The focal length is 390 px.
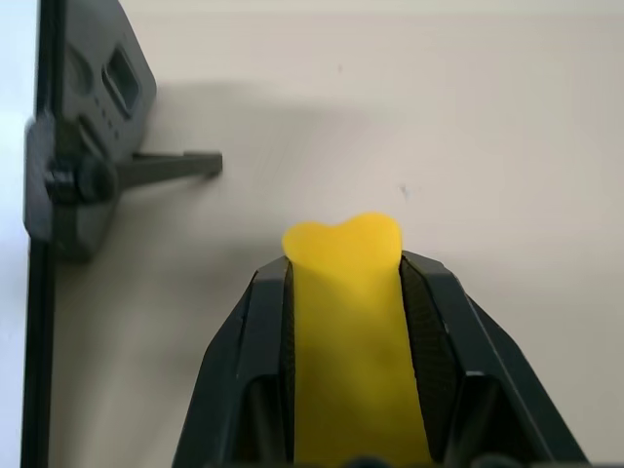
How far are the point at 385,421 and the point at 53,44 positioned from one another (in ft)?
0.378

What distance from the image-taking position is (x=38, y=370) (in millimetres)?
90

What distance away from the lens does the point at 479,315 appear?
0.070 metres

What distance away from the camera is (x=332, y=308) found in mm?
91

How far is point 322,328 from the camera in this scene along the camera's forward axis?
3.55 inches

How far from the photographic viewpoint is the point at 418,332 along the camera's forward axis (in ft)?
0.263

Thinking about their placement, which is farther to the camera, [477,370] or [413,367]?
[413,367]

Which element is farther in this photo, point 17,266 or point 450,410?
point 17,266

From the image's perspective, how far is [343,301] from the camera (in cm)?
9.1

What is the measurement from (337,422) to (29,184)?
8.5cm

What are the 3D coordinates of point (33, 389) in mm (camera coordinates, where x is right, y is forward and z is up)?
(-64, 89, -36)

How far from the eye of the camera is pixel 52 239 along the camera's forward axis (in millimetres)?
87

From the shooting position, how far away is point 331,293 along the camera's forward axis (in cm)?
9.2

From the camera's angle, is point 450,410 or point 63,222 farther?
point 63,222

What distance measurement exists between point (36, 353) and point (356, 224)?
0.083m

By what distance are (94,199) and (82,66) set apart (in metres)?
0.044

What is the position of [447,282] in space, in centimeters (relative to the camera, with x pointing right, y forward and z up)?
(2.8, 7.8, -1.0)

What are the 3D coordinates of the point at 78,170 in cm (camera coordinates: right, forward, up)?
(-5.0, 8.3, 1.4)

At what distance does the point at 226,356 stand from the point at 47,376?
5.6 centimetres

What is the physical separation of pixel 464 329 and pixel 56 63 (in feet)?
0.355

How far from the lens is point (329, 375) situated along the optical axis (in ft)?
0.284
